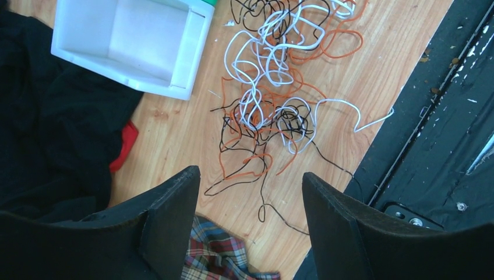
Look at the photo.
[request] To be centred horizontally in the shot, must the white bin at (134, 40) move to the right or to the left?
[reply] right
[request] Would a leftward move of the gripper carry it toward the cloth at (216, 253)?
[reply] yes
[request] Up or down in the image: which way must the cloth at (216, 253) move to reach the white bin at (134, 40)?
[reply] up
